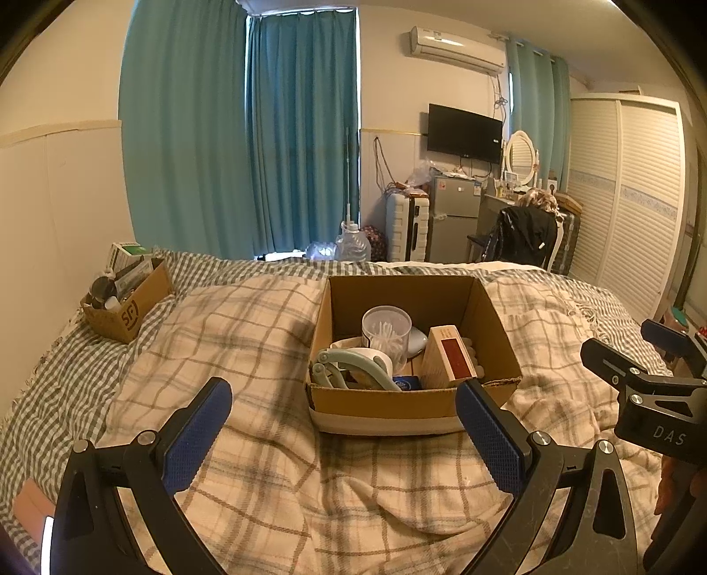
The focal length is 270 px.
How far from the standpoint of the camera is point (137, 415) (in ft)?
0.727

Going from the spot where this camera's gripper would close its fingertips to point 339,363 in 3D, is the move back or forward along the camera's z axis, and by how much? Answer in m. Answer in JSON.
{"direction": "forward", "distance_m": 0.126}

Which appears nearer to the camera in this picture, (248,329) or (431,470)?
(431,470)

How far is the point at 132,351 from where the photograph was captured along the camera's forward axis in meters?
0.400

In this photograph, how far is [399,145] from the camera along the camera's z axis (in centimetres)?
201.0

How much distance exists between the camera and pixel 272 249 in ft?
8.165

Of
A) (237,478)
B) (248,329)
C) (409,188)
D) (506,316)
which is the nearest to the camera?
(237,478)

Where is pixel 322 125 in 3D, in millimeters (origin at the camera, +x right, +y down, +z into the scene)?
(-176, -1496, 1950)

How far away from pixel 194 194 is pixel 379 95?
67.79 inches

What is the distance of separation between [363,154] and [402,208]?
0.662m

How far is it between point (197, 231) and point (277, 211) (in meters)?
1.137

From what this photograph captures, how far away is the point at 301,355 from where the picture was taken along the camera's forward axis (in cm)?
34.7

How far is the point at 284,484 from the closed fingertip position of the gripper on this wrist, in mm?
160

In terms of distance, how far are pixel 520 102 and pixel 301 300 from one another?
2838mm

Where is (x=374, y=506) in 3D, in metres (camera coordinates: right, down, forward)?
(0.030, 0.200, 0.212)

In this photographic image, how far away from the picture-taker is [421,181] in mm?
2009

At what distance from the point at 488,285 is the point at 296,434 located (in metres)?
0.414

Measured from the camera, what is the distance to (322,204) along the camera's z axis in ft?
7.549

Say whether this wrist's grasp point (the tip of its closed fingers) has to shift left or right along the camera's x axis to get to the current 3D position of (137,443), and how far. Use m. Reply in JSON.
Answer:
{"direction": "left", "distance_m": 0.057}

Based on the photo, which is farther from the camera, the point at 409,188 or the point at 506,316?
the point at 409,188

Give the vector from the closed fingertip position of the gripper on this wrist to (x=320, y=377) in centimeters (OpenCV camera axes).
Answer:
(-2.1, 3.6, 12.0)

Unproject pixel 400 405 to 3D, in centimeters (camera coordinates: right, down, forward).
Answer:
(5.3, 9.5, 23.7)

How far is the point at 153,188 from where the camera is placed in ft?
2.743

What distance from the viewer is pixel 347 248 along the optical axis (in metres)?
1.791

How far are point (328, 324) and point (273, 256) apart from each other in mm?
2191

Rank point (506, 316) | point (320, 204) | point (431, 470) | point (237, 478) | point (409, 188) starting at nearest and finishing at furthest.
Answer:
point (237, 478)
point (431, 470)
point (506, 316)
point (409, 188)
point (320, 204)

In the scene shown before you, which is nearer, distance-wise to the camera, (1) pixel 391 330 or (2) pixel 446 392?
(2) pixel 446 392
